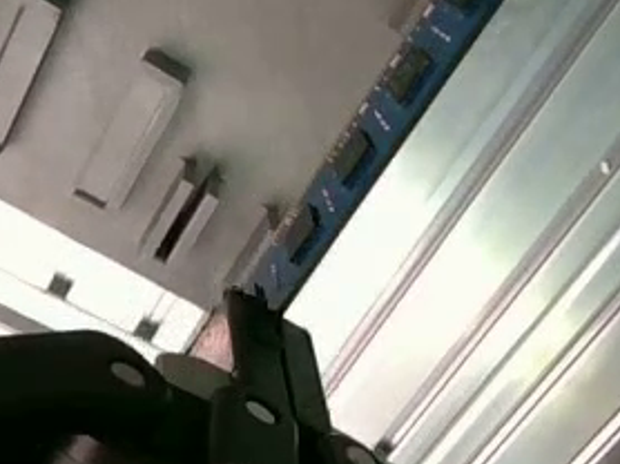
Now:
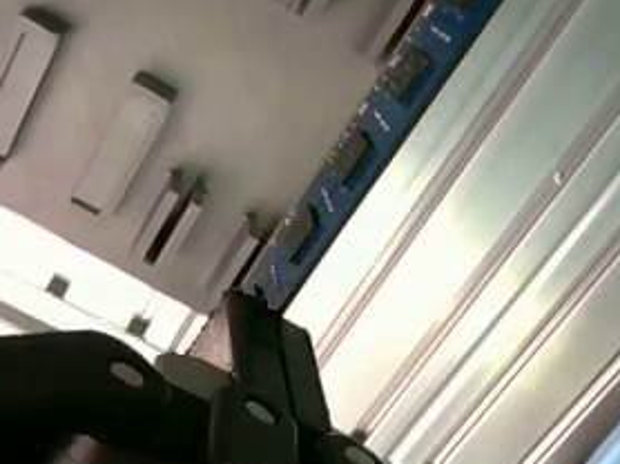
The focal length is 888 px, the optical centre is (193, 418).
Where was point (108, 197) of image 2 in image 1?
[114, 188]
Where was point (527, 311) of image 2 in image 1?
[569, 313]
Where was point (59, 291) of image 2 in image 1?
[61, 291]
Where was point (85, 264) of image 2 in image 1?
[89, 261]
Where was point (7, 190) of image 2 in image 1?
[5, 181]
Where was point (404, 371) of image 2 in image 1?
[434, 378]
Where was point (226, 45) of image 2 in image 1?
[245, 21]
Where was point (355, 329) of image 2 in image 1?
[382, 332]
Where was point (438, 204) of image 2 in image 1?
[475, 196]
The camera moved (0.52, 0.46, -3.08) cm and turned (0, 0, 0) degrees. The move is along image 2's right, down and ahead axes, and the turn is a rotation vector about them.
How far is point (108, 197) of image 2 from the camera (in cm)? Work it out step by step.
In image 1: (114, 188)
Lens distortion: small
With the camera's turn undone = (114, 188) rotated by (0, 0, 0) degrees = (114, 188)
Disparity in y = 188 - 197 = -9 px, too small to triangulate
Depth ≈ 35.1 cm
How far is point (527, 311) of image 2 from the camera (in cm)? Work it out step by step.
In image 1: (569, 313)
Lens distortion: small
With the camera's turn undone = (569, 313) rotated by (0, 0, 0) degrees = (569, 313)
Disparity in x = 569 - 527 = 42 px
Pixels from centre = 569 - 193 = 376 px
Depth = (focal length * move right - pixels from centre * move ahead) / disparity = (888 * 0.52 - 376 * (-3.08)) / 42 = (461.76 - (-1158.08)) / 42 = 1619.84 / 42 = 38.6 cm
